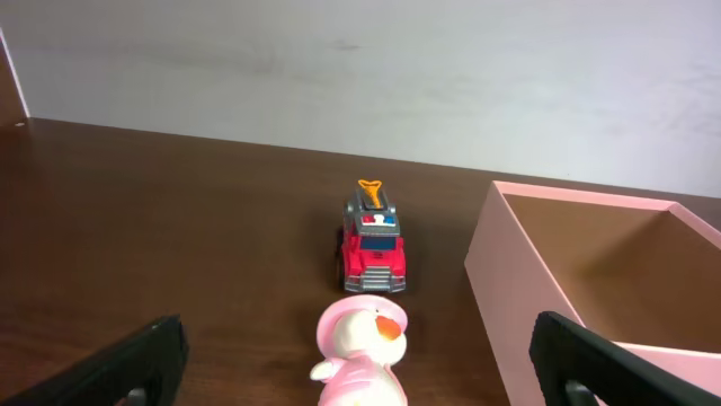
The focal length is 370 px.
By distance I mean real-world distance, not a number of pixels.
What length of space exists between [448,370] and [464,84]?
17.08 inches

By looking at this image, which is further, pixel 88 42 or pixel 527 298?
pixel 88 42

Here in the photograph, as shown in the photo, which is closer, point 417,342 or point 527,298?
point 527,298

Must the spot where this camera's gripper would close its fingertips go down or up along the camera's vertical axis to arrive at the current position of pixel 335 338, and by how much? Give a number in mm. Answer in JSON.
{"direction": "down", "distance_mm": 58}

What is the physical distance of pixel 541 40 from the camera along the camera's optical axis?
0.532 m

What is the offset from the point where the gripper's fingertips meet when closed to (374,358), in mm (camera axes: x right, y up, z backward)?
(10, -66, -141)

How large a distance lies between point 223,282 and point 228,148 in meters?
0.322

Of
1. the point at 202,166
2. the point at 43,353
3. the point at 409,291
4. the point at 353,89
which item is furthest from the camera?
the point at 353,89

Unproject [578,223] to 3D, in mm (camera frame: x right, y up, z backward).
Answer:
(221, -20, -370)

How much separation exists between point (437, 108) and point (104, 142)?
0.531m

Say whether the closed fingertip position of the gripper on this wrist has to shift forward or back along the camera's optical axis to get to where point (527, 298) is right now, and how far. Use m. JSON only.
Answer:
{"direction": "forward", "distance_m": 0.168}

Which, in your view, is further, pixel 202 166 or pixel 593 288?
pixel 202 166

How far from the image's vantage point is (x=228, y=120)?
609 millimetres

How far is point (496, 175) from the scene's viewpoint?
2.056 feet

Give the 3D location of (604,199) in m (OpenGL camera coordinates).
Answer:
(0.241, 0.005, -0.359)

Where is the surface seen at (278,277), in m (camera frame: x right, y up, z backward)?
(-0.079, -0.071, -0.352)

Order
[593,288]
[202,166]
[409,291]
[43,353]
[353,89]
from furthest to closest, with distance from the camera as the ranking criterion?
[353,89] → [202,166] → [593,288] → [409,291] → [43,353]

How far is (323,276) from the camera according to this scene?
1.181 ft

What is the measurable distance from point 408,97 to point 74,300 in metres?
0.488

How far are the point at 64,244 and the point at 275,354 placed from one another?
0.833 feet

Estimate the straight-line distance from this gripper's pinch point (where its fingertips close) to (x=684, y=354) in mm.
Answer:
201

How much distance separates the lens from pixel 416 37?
53.7 cm

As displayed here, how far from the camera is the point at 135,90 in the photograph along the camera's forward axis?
1.936ft

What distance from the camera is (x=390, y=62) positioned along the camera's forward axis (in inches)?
21.86

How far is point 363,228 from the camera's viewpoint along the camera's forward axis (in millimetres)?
314

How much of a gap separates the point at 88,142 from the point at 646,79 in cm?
86.7

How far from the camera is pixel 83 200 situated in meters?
0.431
